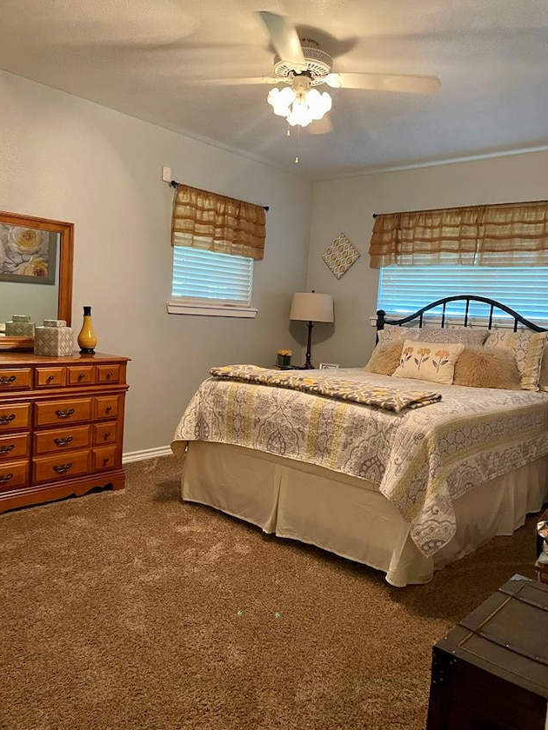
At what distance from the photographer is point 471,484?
8.51ft

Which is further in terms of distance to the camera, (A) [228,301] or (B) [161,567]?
(A) [228,301]

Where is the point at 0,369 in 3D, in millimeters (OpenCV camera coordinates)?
(-1452, 25, 2949)

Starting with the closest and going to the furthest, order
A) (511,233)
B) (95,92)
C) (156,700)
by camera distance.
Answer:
1. (156,700)
2. (95,92)
3. (511,233)

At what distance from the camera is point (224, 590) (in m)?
2.33

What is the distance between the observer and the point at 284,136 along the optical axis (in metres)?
4.17

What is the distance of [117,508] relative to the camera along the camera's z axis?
3.19m

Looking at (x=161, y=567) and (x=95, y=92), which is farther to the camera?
(x=95, y=92)

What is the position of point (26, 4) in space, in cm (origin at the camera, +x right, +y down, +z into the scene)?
(-111, -162, 249)

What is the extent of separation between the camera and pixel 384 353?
13.5 feet

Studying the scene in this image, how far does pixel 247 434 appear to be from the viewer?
3.02 meters

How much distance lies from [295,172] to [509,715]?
4786 millimetres

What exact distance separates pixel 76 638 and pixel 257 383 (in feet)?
5.09

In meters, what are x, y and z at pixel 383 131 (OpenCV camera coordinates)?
(0.77, -1.64, 3.90)

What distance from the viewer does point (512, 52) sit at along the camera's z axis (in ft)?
8.67

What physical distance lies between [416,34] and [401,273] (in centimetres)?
250

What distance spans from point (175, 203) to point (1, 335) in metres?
1.66

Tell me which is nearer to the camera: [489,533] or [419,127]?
[489,533]

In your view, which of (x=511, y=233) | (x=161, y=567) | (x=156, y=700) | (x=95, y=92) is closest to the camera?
(x=156, y=700)

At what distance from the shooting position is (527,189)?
416 centimetres

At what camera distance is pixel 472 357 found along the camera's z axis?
3.66 m

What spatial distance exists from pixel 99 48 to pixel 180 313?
2006mm

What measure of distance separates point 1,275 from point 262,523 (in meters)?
2.16
